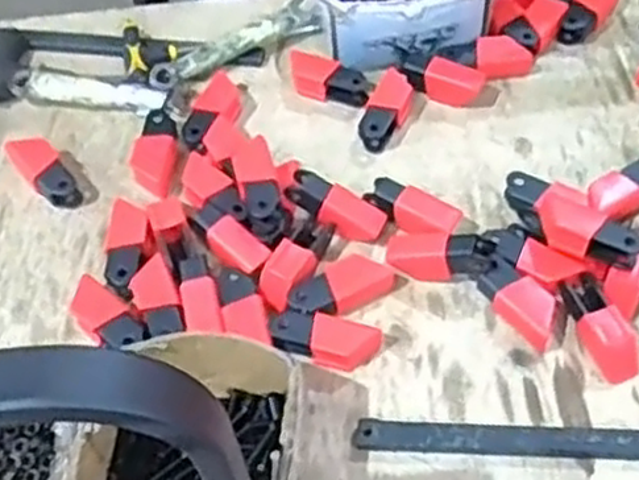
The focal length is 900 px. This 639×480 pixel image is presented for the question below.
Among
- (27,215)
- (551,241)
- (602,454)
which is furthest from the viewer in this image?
(27,215)

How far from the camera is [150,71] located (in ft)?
2.961

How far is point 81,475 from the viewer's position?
1.985 feet

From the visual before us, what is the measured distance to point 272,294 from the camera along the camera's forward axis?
2.444ft

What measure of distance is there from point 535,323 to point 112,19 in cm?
58.5

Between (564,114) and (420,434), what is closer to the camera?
(420,434)

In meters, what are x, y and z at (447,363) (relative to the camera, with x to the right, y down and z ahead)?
(0.102, 0.099, 0.720)

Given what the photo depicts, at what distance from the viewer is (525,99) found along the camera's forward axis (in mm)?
894

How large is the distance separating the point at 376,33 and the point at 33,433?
47.4 centimetres

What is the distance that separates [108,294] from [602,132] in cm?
48.6

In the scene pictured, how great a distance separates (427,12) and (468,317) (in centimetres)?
30.9

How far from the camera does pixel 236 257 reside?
0.757 m

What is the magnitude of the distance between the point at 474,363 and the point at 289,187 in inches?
8.57

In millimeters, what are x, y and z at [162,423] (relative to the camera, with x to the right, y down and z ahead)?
(-67, 79, 392)

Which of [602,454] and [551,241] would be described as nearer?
[602,454]

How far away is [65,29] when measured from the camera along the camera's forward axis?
3.304 ft

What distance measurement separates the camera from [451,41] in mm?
893

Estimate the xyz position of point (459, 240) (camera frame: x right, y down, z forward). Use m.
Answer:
(0.115, 0.001, 0.739)

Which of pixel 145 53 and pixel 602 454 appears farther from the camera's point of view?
pixel 145 53

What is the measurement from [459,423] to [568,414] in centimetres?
8.6

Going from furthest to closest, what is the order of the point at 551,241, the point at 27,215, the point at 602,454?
1. the point at 27,215
2. the point at 551,241
3. the point at 602,454

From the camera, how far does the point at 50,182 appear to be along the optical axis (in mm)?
817

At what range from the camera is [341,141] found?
0.866 m
